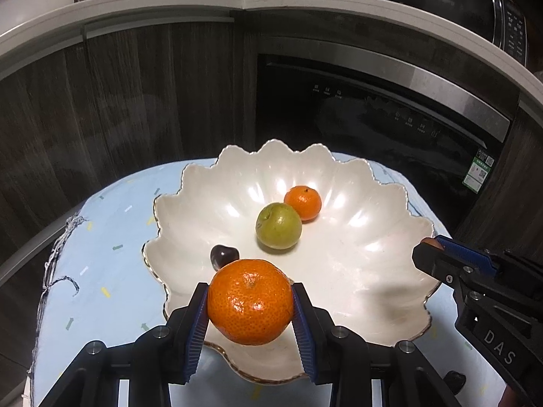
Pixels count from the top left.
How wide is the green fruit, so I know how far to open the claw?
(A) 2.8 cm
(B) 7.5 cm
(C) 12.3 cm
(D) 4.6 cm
D
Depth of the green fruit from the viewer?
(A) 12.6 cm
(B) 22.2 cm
B
